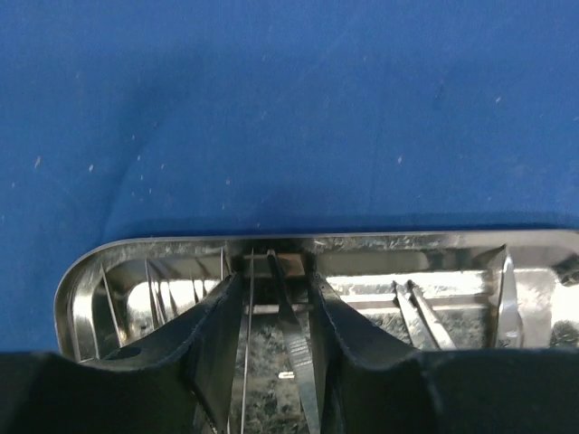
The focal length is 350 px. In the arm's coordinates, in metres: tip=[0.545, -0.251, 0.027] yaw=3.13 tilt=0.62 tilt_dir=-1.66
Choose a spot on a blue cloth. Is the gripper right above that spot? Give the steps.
Blue cloth: at (177, 117)
Where the gripper would land: (275, 278)
Offset right in the picture ≈ -0.036 m
Offset up in the picture ≈ 0.065 m
Picture right, in the arm's axes = (cos(yaw), sin(yaw)) = (cos(3.13), sin(3.13)) = (-1.000, 0.012)
Picture up, in the arm's axes = (-sin(yaw), cos(yaw)) = (-0.012, -1.000)
Move = offset right * picture right + offset up * picture up = -0.036 * (-1.000, 0.012) + 0.065 * (-0.012, -1.000) = (0.035, -0.065) m
New position = tip + move = (0.545, -0.251) + (0.035, -0.065) = (0.580, -0.316) m
Length of the move = sqrt(0.035^2 + (-0.065)^2) = 0.074 m
Lined up (within 0.02 m)? 0.074 >= 0.02, so no
